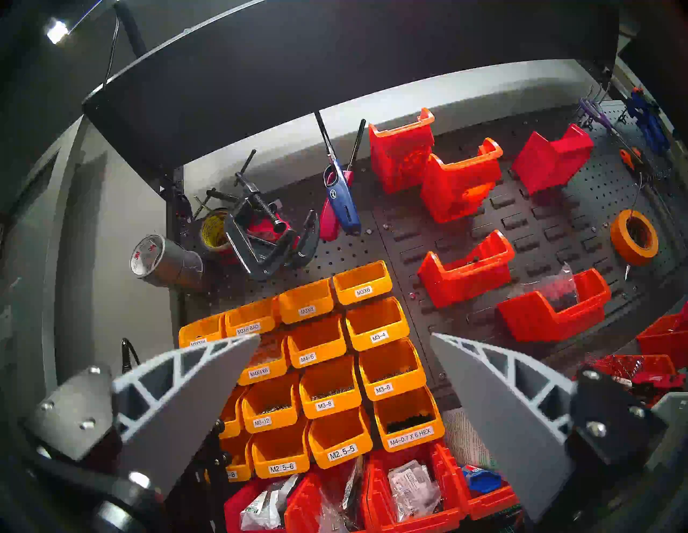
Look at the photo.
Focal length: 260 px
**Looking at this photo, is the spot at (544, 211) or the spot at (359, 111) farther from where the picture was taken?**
spot at (359, 111)

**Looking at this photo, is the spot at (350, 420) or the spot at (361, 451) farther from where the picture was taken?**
spot at (350, 420)

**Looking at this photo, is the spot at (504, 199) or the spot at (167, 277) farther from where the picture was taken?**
spot at (504, 199)

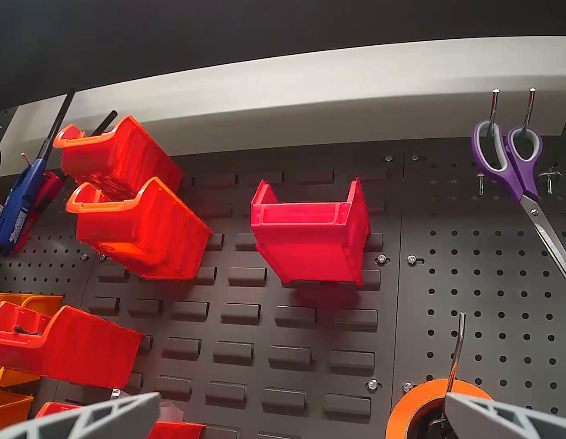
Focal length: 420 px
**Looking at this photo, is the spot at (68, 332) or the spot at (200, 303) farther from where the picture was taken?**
spot at (200, 303)

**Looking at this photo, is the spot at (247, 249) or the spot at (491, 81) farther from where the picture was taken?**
spot at (491, 81)

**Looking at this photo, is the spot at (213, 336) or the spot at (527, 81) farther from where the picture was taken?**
spot at (527, 81)

